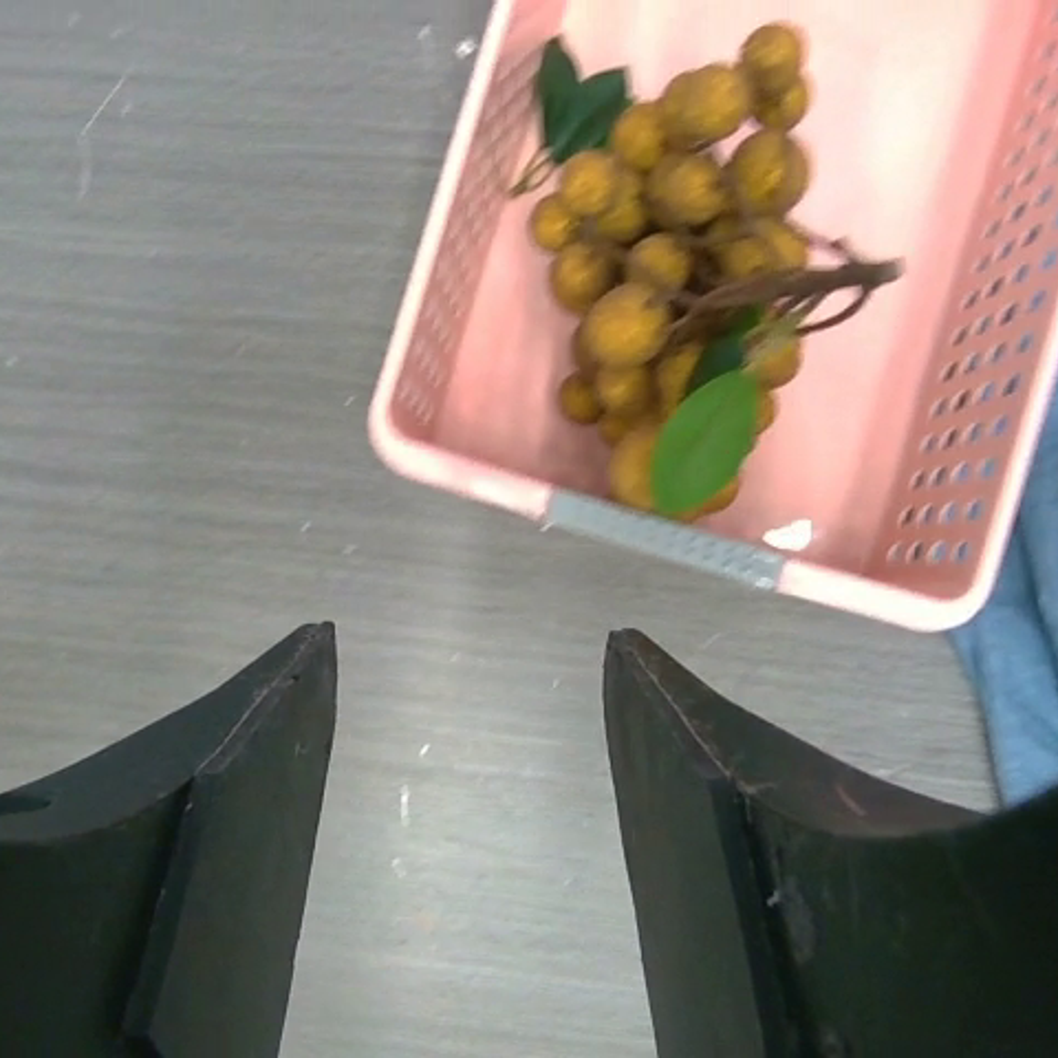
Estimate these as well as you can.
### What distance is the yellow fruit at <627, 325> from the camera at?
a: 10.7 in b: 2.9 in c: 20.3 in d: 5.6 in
a: 10.7 in

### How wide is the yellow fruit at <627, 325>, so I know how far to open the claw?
1.0 in.

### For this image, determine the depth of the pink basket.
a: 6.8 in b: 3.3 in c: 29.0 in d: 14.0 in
d: 14.0 in

